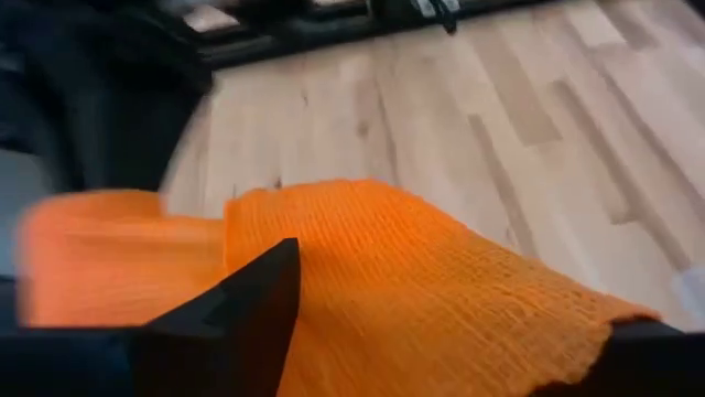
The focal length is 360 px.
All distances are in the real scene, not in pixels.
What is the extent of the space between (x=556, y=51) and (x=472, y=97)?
0.130 meters

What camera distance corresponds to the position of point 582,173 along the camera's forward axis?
0.355 metres

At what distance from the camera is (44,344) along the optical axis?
3.3 cm

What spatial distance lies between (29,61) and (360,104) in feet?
1.140

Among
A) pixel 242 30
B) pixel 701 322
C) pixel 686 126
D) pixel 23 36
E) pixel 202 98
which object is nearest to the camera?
pixel 23 36

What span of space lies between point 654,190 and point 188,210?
1.561 ft

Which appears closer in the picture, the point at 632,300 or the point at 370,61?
the point at 632,300

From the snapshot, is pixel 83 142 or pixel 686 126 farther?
pixel 686 126

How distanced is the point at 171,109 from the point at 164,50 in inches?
0.94

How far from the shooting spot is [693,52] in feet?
1.340

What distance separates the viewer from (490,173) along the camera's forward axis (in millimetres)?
368

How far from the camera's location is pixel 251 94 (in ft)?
1.542

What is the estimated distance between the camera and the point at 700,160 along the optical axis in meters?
0.346

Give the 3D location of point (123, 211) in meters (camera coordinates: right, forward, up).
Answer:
(-0.080, 0.123, -0.005)

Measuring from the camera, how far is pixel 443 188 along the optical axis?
0.368 metres

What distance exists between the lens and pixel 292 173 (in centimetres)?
40.0

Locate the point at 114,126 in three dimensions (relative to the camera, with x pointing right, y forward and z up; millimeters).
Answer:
(-82, 121, 24)

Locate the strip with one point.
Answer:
(419,275)
